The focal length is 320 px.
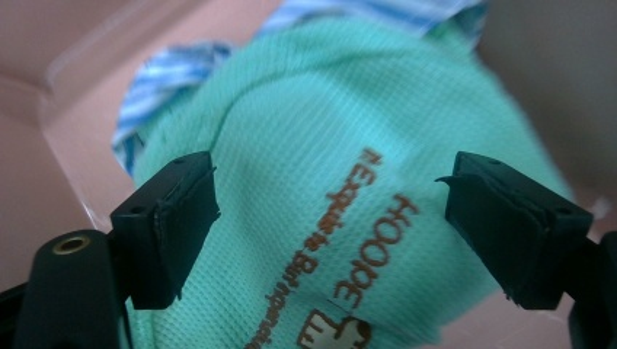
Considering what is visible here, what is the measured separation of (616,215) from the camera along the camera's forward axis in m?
0.116

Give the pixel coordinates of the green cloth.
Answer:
(326, 218)

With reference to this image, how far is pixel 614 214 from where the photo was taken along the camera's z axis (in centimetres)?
11.6

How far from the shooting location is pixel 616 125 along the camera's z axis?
11.3cm

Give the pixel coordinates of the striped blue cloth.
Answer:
[168, 66]

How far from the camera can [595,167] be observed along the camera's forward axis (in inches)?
4.62
